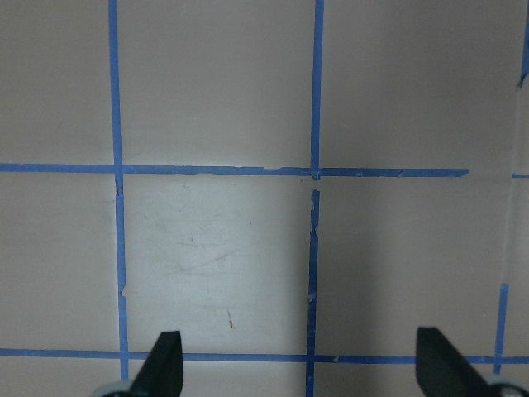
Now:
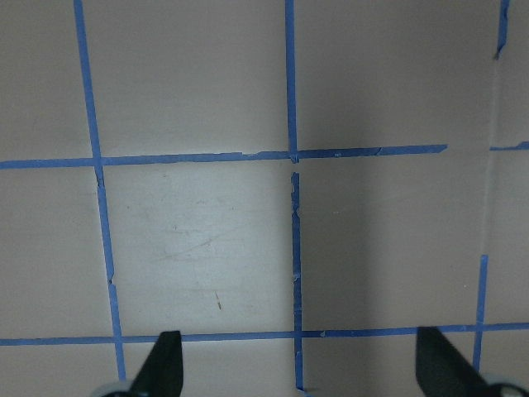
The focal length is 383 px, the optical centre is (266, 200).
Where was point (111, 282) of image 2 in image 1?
[122, 294]
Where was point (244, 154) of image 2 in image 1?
[265, 168]
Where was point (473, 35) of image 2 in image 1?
[496, 64]
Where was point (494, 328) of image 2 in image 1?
[513, 361]
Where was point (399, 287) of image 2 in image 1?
[417, 313]
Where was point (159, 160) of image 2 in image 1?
[180, 171]
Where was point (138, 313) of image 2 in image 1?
[146, 328]
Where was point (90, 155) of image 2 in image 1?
[111, 163]
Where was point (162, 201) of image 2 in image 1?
[180, 212]
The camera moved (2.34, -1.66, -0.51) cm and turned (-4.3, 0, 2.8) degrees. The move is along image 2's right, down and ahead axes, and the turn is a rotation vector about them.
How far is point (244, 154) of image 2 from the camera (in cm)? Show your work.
In image 1: (265, 168)
Lens distortion: small
Without the rotation = (265, 168) rotated by (4.3, 0, -2.8) degrees = (263, 139)
Parallax in x = 263 - 244 = 19 px
Pixels from centre = 263 - 266 = -3 px
Depth = (focal length × move right - pixels from centre × move ahead) / parallax = (383 × 2.34 - (-3) × (-0.51)) / 19 = (896.22 - 1.53) / 19 = 894.69 / 19 = 47.1 cm
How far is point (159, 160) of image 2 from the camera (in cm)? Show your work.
In image 1: (180, 171)
Lens distortion: small
Without the rotation = (180, 171) rotated by (4.3, 0, -2.8) degrees = (177, 146)
Parallax in x = 177 - 159 = 18 px
Pixels from centre = 177 - 266 = -89 px
Depth = (focal length × move right - pixels from centre × move ahead) / parallax = (383 × 2.34 - (-89) × (-0.51)) / 18 = (896.22 - 45.39) / 18 = 850.83 / 18 = 47.3 cm
